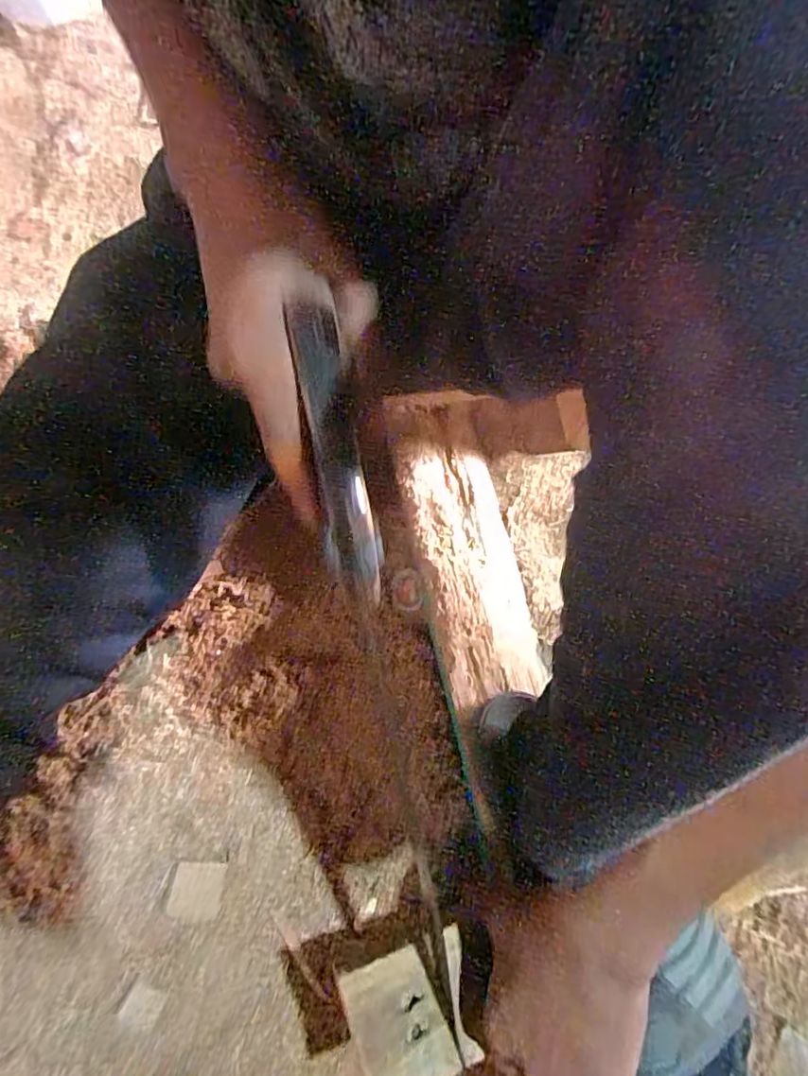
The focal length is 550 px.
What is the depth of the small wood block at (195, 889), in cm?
43.7
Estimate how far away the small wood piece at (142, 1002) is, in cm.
40.6
